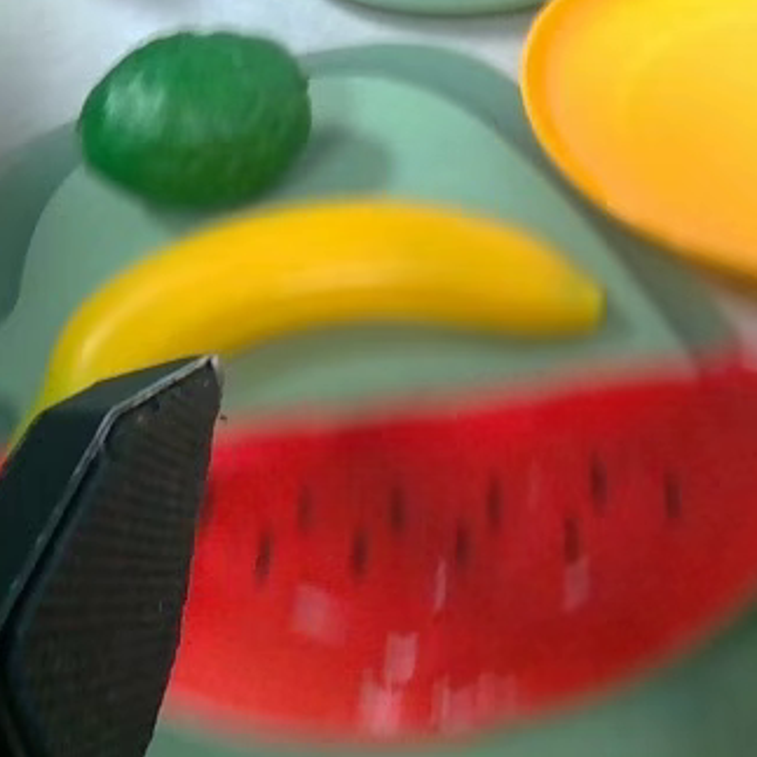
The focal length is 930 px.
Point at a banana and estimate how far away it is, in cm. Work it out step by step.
Position in the image: (282, 270)
Endpoints: (64, 329), (552, 250)
Apparent span = √((552 − 64)² + (329 − 250)²) = 494 px
Actual span ≈ 13.3 cm
Depth = focal length × actual span ÷ apparent span = 930 × 13.3 ÷ 494 = 25.0 cm
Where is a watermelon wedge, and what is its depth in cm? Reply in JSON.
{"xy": [448, 570], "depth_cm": 17.1}
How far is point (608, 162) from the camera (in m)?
0.301
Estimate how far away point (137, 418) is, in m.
0.078
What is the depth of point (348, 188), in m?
0.303
